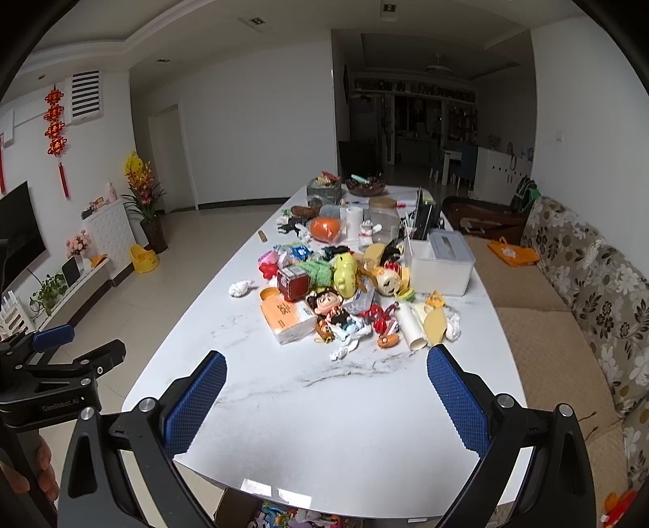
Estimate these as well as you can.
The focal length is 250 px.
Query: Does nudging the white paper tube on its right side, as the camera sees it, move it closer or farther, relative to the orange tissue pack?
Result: Closer
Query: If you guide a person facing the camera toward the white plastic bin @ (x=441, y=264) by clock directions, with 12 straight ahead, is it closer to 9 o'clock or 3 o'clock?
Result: 9 o'clock
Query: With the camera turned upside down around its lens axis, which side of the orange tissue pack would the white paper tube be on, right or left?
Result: Left
